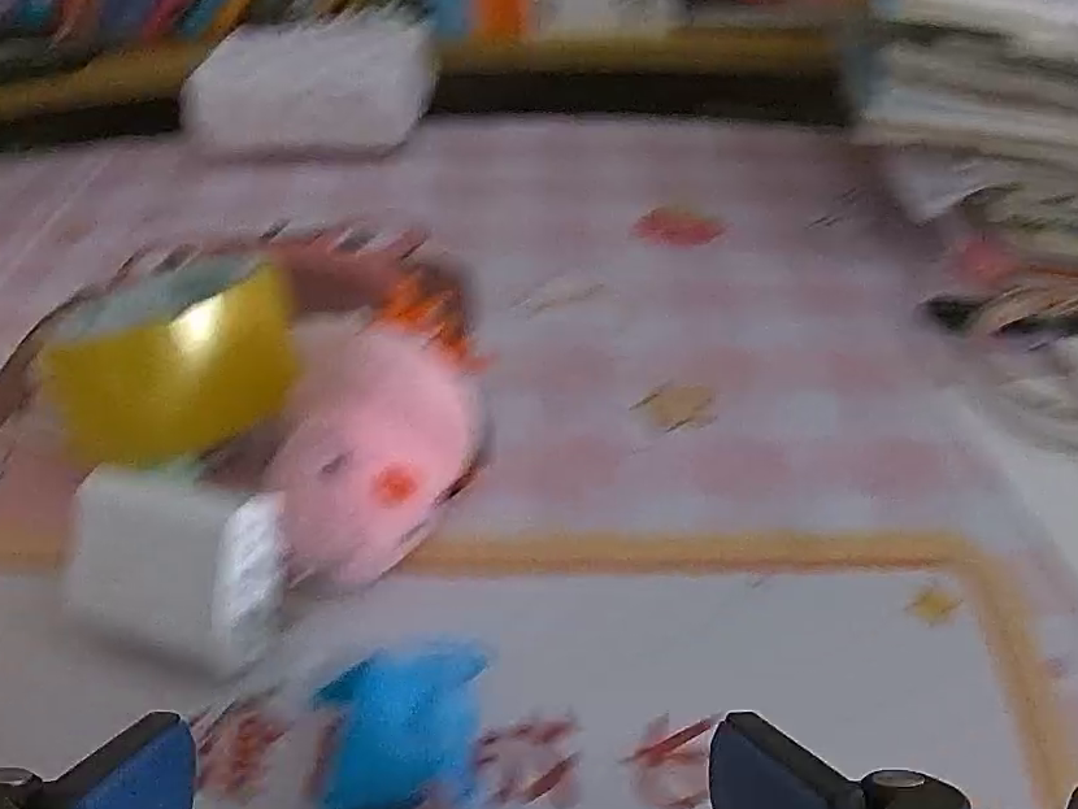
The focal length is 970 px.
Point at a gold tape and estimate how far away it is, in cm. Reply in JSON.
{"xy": [172, 369], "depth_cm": 28.0}
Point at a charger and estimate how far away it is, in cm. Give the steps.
Location: (172, 570)
Edge pixels: (148, 647), (202, 479)
Apparent size = √((202 - 148)² + (647 - 479)²) = 176 px
Real size ≈ 4.7 cm
Depth = focal length × real size / apparent size = 970 × 4.7 / 176 = 25.9 cm
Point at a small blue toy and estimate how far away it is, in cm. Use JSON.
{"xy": [405, 739], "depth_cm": 20.7}
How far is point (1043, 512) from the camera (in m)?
0.268
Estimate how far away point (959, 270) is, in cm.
37.4
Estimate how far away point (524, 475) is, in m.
0.303
